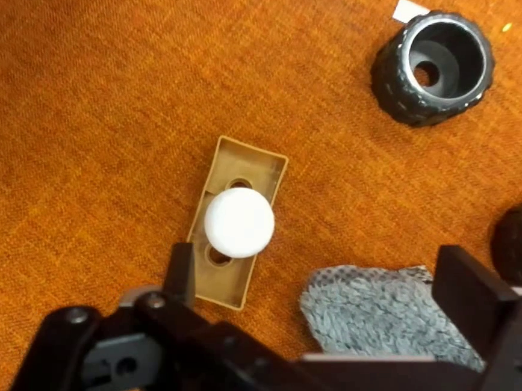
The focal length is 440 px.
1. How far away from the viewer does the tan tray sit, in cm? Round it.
About 26 cm.
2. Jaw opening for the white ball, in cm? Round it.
About 4 cm.
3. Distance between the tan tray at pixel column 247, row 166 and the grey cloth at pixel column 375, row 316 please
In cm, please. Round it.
About 11 cm.
